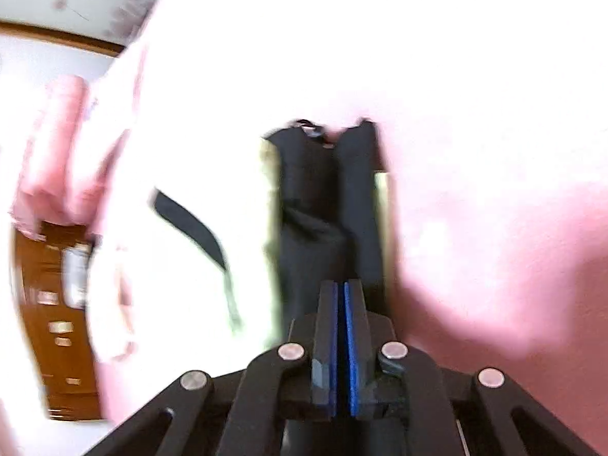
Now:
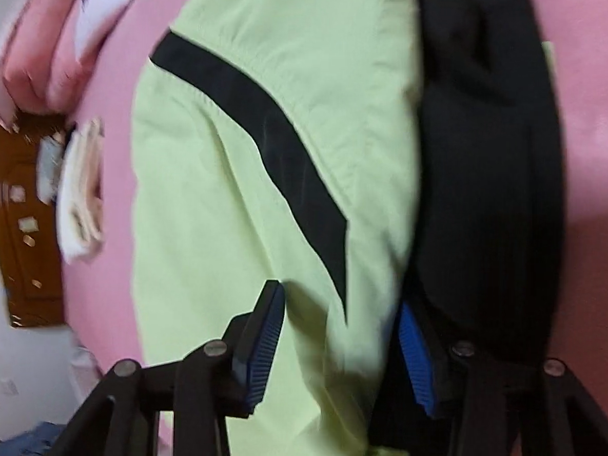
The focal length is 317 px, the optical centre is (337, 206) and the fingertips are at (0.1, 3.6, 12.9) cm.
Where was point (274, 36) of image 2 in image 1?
[217, 206]
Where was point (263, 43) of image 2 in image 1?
[213, 211]
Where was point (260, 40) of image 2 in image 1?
[211, 208]
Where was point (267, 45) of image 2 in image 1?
[214, 212]
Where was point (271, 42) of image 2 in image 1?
[216, 209]
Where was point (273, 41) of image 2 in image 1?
[216, 208]
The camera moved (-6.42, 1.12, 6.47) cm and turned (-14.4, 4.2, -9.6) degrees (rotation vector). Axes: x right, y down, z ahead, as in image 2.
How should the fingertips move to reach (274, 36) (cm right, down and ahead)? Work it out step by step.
In image 1: (217, 206)
Lens distortion: large, but it mostly cancels out here
With the camera's turn undone = (217, 206) rotated by (14.4, -4.2, 9.6) degrees = (193, 100)
Shift in x = 193 - 274 = -81 px
Pixels from centre = 193 - 337 = -144 px
Depth = (focal length * move right - pixels from centre * move ahead) / shift = (317 * (-6.42) - (-144) * 6.47) / (-81) = (-2035.14 - (-931.68)) / (-81) = -1103.46 / (-81) = 13.6 cm
Right of the camera ~ -3.1 cm
Down from the camera ~ -8.2 cm
Offset = (right, down, depth) - fingertips = (-3.1, -8.2, 13.6) - (0.1, 3.6, 12.9) = (-3.2, -11.8, 0.7) cm
Between the fingers? no
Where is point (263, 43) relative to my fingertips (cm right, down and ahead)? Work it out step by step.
In image 1: (213, 211)
Lens distortion: large, but it mostly cancels out here
With the camera's turn undone = (213, 211) rotated by (14.4, -4.2, 9.6) degrees = (188, 104)
Shift in x = 188 - 263 = -75 px
Pixels from centre = 188 - 337 = -149 px
Depth = (focal length * move right - pixels from centre * move ahead) / shift = (317 * (-6.42) - (-149) * 6.47) / (-75) = (-2035.14 - (-964.03)) / (-75) = -1071.11 / (-75) = 14.3 cm
Right of the camera ~ -3.8 cm
Down from the camera ~ -8.3 cm
Offset = (right, down, depth) - fingertips = (-3.8, -8.3, 14.3) - (0.1, 3.6, 12.9) = (-3.9, -11.9, 1.4) cm
Between the fingers? no
